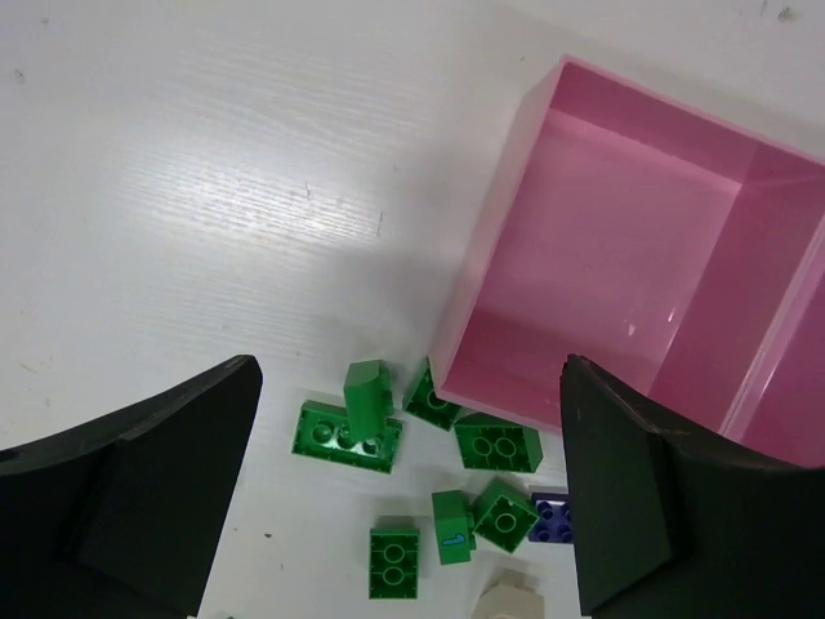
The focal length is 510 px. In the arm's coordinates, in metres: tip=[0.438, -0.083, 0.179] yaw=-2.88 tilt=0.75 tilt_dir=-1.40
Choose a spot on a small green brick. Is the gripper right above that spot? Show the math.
Small green brick: pixel (393, 547)
Spot straight below the gripper: (383, 305)
Error right in the picture ≈ 0.006 m
Error up in the picture ≈ -0.155 m
Picture right, in the arm's axes = (cos(yaw), sin(yaw)) = (cos(-2.88), sin(-2.88)) = (-0.966, -0.259)
Picture up, in the arm's axes = (-sin(yaw), cos(yaw)) = (0.259, -0.966)
Move = error right × picture right + error up × picture up = 0.006 × (-0.966, -0.259) + (-0.155) × (0.259, -0.966) = (-0.046, 0.148) m
Goal = tip + move = (0.438, -0.083) + (-0.046, 0.148) = (0.392, 0.065) m
Length of the move = √((-0.046)² + 0.148²) = 0.155 m
Lined up (within 0.02 m)? 0.155 ≥ 0.02, so no
